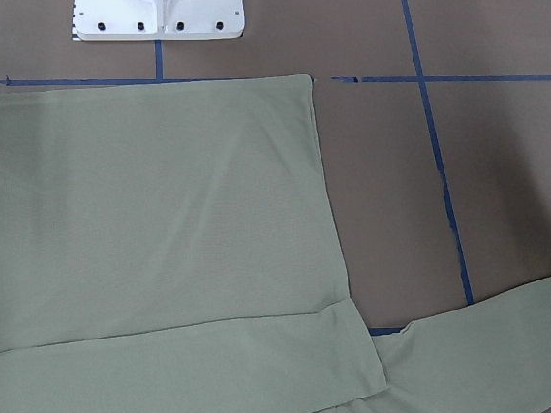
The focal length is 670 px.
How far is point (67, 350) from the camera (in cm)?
81.3
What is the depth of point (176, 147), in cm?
95.0
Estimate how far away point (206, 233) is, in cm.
88.8
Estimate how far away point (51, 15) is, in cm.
104.1
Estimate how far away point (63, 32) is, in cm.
102.8
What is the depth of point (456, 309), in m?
0.862
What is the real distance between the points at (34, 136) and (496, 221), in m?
0.657
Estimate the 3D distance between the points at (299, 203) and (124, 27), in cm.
38.8
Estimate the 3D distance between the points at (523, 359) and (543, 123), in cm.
38.3
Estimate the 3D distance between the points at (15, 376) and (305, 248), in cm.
40.2
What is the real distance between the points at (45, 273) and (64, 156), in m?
0.178
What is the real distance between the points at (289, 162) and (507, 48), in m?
0.430
